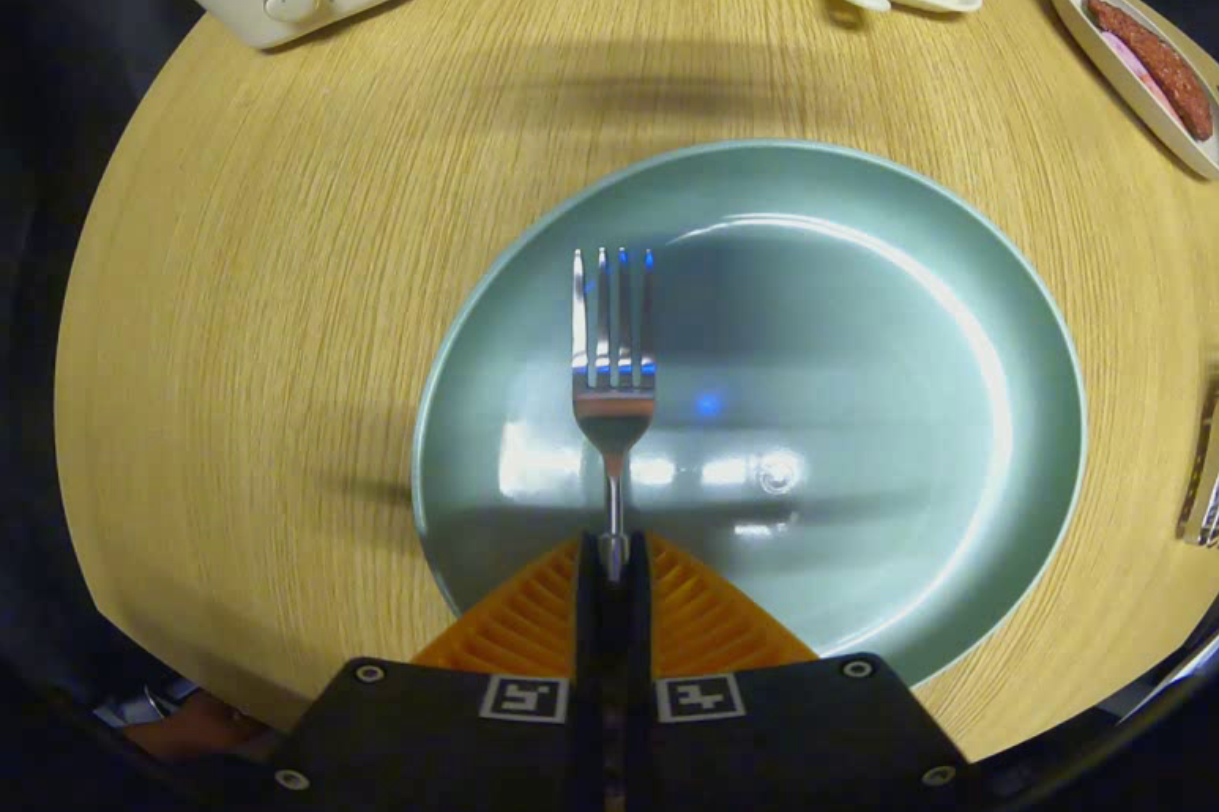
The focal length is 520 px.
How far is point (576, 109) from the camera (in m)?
0.193
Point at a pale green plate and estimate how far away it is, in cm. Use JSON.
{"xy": [858, 459], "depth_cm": 15.4}
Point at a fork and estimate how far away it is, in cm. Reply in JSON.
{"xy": [612, 377], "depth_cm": 14.5}
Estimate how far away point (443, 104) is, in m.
0.199
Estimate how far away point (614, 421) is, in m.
0.141
